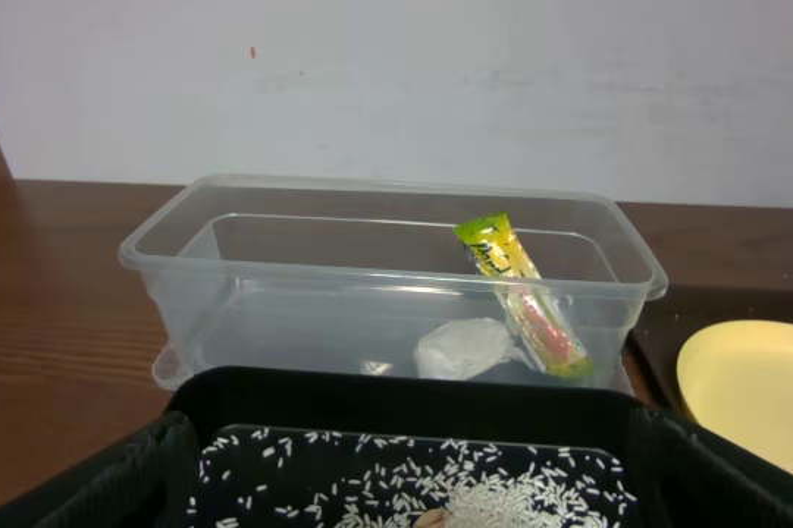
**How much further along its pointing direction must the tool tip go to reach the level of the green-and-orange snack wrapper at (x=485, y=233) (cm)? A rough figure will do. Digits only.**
25

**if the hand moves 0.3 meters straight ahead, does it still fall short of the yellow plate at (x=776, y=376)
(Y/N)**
N

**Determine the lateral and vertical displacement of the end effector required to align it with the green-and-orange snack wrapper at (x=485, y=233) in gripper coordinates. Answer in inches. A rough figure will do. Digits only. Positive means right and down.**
[2, 2]

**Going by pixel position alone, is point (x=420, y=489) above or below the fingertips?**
below

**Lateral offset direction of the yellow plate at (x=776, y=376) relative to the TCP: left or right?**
right

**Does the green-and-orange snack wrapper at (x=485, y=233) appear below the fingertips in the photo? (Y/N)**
N

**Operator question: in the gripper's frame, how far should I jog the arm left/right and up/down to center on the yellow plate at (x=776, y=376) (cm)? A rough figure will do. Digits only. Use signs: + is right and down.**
[26, 15]

